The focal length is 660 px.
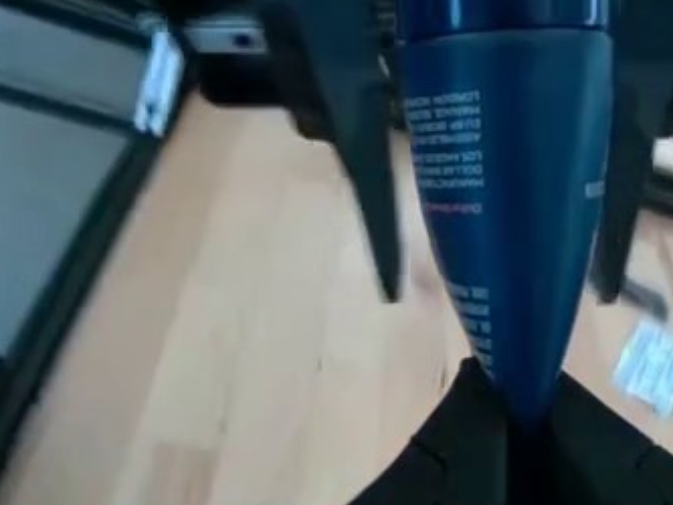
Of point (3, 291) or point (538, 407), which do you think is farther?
point (3, 291)

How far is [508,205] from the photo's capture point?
0.275ft

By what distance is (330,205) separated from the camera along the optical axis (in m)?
0.553

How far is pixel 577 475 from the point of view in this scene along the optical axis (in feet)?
0.222

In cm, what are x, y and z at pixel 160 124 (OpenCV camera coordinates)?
(-13.7, -10.3, 56.6)

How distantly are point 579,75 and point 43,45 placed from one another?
85.44 inches

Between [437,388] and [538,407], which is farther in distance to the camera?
[437,388]

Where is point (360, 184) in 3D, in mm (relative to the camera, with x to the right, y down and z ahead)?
(6, -16, 154)

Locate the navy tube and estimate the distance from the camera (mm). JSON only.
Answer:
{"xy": [500, 142], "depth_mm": 82}

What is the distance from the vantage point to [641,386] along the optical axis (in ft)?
1.616

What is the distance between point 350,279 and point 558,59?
42.4cm

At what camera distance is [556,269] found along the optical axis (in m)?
0.085

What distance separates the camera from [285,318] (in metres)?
0.462

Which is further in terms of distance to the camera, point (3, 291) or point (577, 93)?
point (3, 291)

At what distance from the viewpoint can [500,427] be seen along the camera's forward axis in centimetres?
7.7

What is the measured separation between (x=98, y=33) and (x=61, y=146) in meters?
1.210

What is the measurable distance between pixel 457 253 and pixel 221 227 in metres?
0.430

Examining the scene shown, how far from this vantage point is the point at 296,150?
0.594 meters
